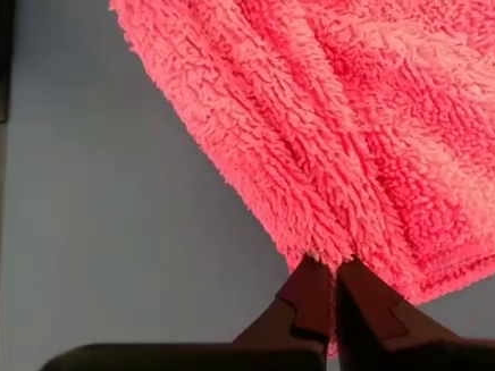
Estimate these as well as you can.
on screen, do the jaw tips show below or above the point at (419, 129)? below
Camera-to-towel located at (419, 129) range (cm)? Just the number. 11.3
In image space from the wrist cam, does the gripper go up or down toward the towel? up
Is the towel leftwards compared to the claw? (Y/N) N
